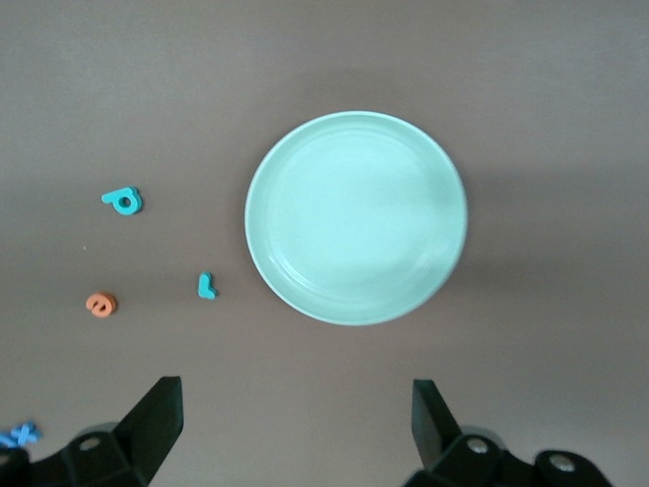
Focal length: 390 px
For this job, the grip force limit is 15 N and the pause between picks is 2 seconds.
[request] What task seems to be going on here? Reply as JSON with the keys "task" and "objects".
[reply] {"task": "probably picking up the small letter-shaped pieces, perhaps to put them on the plate", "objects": ["small coloured pieces", "round plate"]}
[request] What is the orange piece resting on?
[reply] The plain grey-brown surface
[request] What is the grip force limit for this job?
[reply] 15 N
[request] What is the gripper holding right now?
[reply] Nothing, it's open and empty
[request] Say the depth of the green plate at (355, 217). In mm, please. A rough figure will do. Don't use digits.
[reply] Three hundred seventy-four millimetres
